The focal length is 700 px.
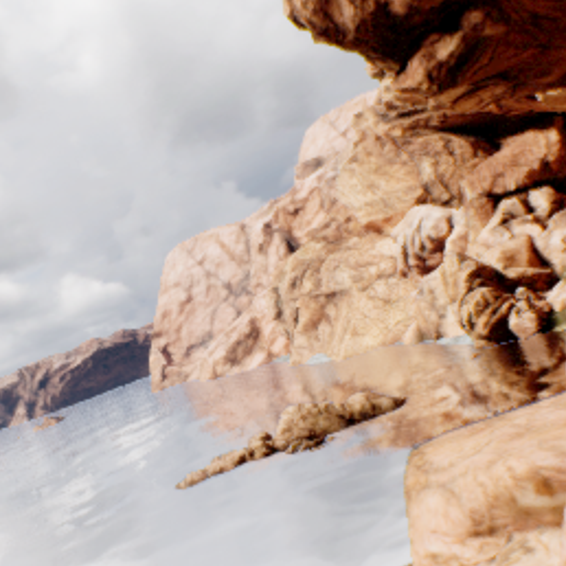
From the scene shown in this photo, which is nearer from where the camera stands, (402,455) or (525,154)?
(402,455)

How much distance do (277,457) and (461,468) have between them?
39.6 meters

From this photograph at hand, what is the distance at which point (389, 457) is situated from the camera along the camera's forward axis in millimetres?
40334

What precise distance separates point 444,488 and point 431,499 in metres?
0.27

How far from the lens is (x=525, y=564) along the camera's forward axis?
29.7 ft

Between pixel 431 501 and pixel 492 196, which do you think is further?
pixel 492 196

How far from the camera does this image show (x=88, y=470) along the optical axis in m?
69.8

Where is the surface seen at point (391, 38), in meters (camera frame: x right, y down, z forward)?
(5.09, -12.47, 39.10)

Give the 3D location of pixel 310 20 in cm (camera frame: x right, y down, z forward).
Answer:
(99, -1372, 3921)

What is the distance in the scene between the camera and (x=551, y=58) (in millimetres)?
37836

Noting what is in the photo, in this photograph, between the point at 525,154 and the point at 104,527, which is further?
the point at 525,154

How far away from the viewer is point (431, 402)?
50.3 meters

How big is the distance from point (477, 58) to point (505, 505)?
3086 cm

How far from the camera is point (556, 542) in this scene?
8.87 meters

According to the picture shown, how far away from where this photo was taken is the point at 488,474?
9.78 meters

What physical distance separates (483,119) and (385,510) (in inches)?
2271

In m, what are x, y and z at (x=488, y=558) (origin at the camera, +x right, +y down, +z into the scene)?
(2.61, 3.70, 9.82)

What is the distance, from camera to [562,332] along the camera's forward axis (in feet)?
194

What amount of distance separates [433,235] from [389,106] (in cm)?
1547

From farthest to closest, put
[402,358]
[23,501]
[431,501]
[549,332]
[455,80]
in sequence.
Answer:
[402,358] > [23,501] > [549,332] > [455,80] > [431,501]

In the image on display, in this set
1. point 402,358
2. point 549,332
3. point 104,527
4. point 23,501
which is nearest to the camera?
point 104,527

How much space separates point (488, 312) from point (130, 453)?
37.4 m

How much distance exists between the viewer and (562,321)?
201 feet
